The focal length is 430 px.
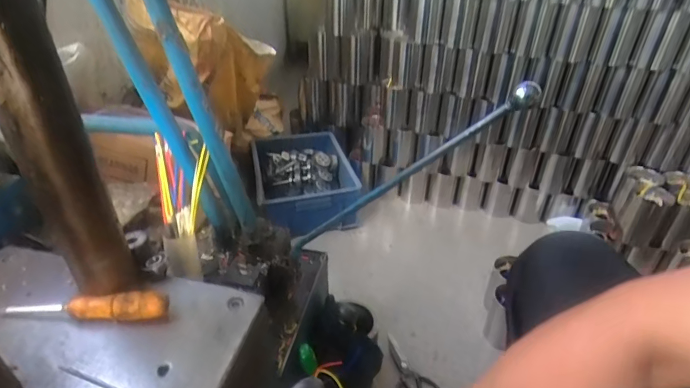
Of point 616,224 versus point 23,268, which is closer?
point 23,268

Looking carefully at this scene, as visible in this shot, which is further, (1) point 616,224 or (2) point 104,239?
(1) point 616,224

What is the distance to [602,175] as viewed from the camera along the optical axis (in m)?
1.19

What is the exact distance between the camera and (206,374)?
0.43 meters

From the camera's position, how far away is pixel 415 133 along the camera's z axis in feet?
4.17

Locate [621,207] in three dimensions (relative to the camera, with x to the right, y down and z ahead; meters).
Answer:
(0.727, 0.034, 1.124)

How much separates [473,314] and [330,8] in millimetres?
937

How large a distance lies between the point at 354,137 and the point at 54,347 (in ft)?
4.04

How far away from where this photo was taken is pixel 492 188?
130.4 centimetres

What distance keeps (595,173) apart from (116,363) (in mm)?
1221

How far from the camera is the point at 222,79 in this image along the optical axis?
43.65 inches

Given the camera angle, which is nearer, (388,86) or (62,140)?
(62,140)

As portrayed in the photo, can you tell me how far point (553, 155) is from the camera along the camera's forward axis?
119.7 cm

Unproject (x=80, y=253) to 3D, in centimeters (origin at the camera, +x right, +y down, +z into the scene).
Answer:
(-28.2, 6.3, 45.7)

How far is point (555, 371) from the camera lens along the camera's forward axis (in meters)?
0.38

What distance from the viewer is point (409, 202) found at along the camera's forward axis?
1370 millimetres

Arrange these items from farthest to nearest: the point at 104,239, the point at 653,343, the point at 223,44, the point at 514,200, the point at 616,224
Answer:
the point at 514,200
the point at 616,224
the point at 223,44
the point at 104,239
the point at 653,343

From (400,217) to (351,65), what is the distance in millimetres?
512

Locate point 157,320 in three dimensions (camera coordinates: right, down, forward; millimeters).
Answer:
(-212, 143, 483)

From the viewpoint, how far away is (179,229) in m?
0.61

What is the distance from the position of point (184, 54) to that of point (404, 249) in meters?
0.91

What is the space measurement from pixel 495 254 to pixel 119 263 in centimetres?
105.1

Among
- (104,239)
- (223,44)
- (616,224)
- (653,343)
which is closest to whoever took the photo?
(653,343)
